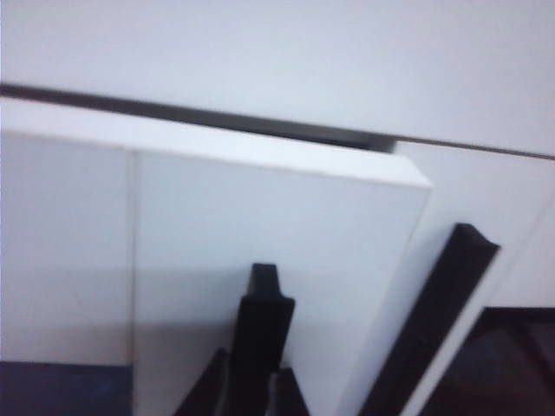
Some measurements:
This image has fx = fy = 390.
Q: Using depth, how far is the spot at pixel column 282, row 194 from the spot at pixel column 342, row 191? Give it in centimetres.
A: 1.4 cm.
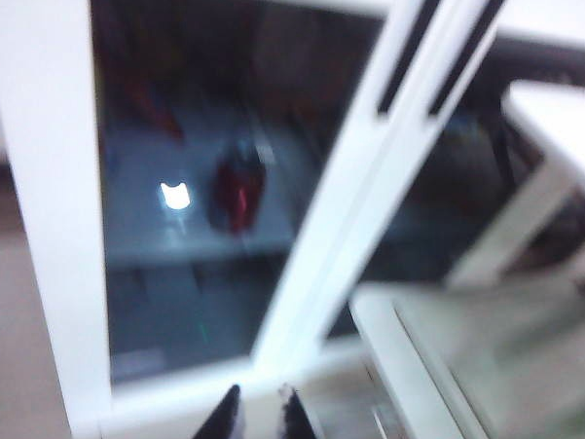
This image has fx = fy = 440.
Q: Using depth, how far is the spot at pixel column 31, row 31 from the spot at pixel column 494, row 36? Give it in centimetres.
A: 43.8 cm.
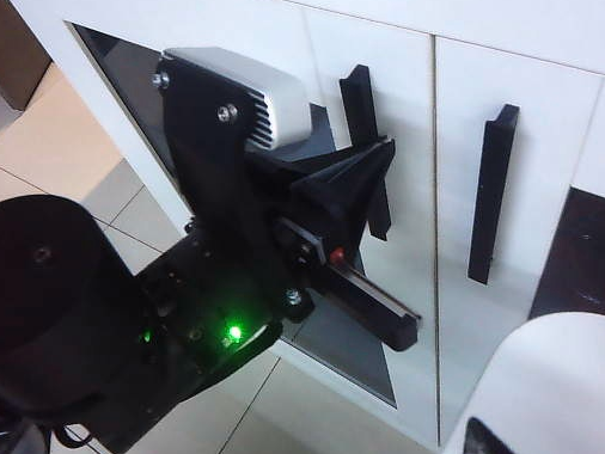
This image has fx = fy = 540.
Q: Using depth, how far is the spot at pixel column 279, row 424 from the spot at pixel column 72, row 130? Give it in centimetres.
A: 109.2 cm.
